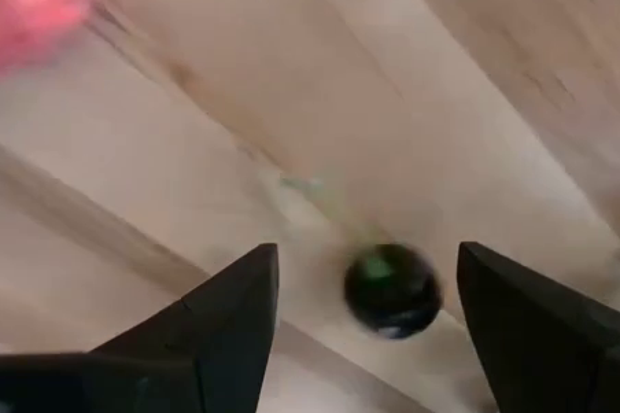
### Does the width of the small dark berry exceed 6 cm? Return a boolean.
False

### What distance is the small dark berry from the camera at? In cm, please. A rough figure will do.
The depth is 12 cm.

